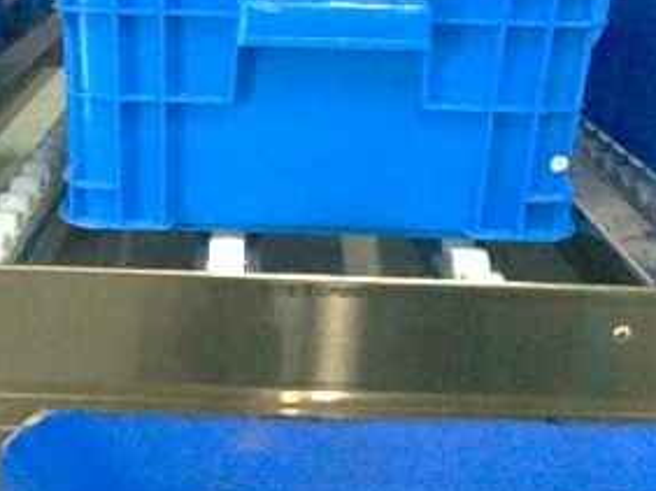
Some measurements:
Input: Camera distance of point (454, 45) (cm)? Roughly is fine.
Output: Approximately 53 centimeters
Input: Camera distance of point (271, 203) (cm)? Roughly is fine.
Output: Approximately 57 centimeters
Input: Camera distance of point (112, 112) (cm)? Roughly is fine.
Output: Approximately 54 centimeters
